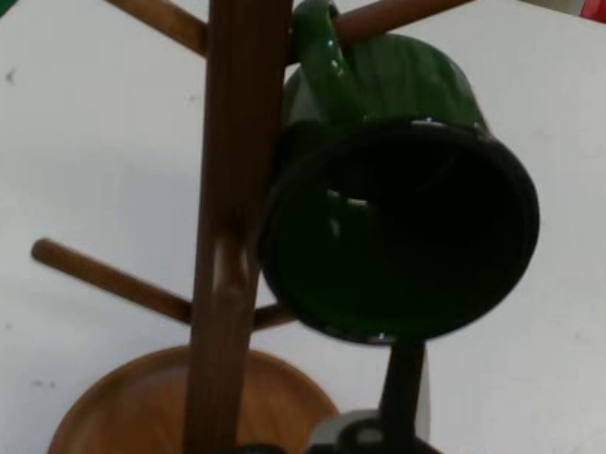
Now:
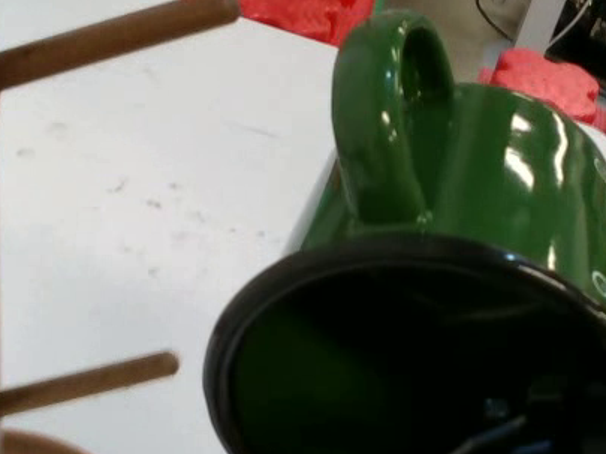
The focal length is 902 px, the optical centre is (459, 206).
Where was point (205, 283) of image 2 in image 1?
hidden
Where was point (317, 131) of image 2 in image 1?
hidden
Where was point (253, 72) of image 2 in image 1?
hidden
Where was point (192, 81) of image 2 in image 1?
hidden
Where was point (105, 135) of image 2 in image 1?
hidden
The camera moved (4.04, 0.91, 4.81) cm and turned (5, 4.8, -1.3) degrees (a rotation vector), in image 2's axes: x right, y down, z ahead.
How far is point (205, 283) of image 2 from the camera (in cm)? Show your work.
In image 1: hidden, so can't triangulate
Estimated depth ≈ 57.3 cm
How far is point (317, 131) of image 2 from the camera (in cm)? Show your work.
In image 1: hidden, so can't triangulate
Estimated depth ≈ 73.8 cm
